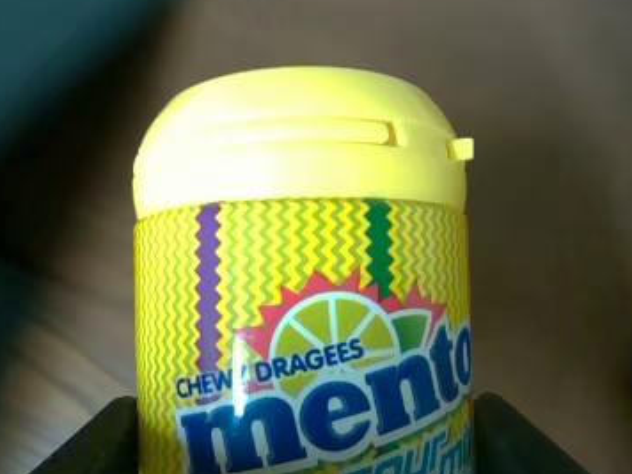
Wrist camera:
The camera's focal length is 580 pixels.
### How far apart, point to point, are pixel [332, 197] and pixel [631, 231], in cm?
About 18 centimetres

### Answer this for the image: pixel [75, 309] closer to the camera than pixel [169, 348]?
No

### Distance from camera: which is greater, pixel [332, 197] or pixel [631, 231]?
Pixel [631, 231]

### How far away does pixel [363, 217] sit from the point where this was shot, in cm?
About 8 centimetres

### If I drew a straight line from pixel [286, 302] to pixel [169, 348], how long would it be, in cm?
About 2 centimetres

